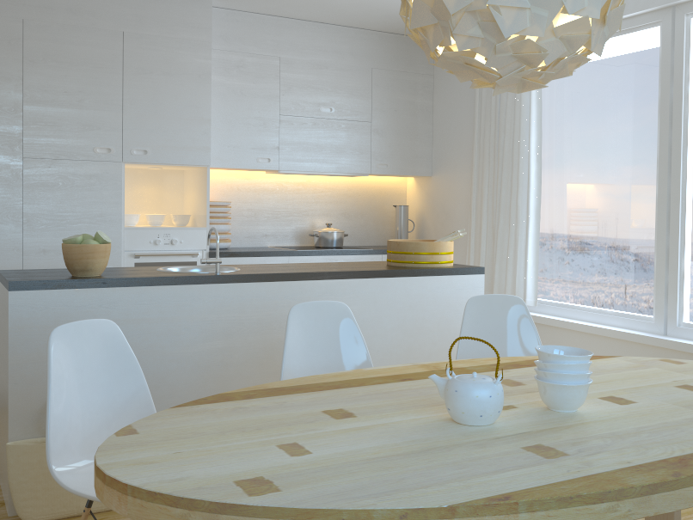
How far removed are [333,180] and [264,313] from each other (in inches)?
117

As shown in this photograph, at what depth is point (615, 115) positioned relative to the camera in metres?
4.78

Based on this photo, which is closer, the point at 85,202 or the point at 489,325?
the point at 489,325

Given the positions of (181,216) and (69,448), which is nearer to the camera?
(69,448)

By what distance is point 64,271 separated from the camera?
357 cm

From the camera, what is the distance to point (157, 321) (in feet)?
11.0

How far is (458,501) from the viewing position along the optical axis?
1392mm

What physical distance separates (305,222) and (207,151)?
4.23ft

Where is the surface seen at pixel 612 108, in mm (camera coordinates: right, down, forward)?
(1693, -963, 4791)

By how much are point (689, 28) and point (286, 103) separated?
2.82 m

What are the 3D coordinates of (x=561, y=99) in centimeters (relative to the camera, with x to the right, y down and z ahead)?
(148, -111, 519)

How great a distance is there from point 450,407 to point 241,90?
13.5 feet

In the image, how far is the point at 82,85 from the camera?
15.9 ft

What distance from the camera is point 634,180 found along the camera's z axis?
4656 mm

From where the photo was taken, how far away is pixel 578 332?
4.98 meters

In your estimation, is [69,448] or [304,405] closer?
[304,405]

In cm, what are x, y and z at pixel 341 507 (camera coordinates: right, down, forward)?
(-1, 44, 136)

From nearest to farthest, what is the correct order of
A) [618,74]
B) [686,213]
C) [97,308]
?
[97,308] → [686,213] → [618,74]

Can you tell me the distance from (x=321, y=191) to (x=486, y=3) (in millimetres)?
4563

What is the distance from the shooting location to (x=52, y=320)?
314 centimetres

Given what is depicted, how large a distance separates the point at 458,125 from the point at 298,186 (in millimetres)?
1387

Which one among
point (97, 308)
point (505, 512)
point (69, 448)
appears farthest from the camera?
point (97, 308)

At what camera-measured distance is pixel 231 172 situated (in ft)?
19.6
